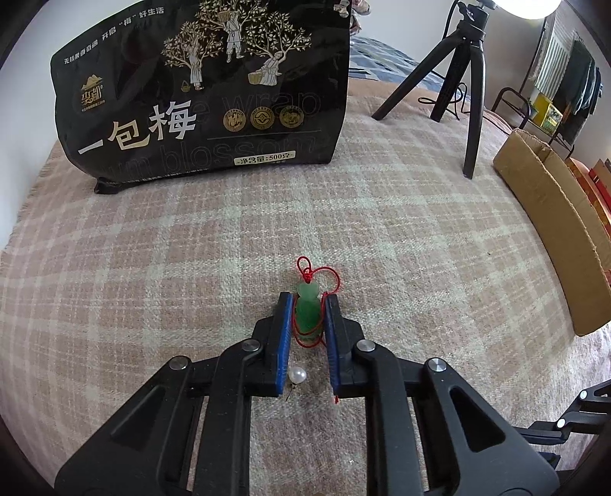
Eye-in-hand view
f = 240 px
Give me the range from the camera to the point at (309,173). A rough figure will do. 0.18 m
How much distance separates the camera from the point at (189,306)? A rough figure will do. 0.11 m
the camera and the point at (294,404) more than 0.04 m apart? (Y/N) Y
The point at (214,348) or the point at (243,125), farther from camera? the point at (243,125)
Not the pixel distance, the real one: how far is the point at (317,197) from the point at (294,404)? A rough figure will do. 0.13 m
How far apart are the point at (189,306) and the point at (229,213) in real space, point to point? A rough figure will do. 0.07 m
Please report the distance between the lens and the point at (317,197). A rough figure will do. 0.17 m
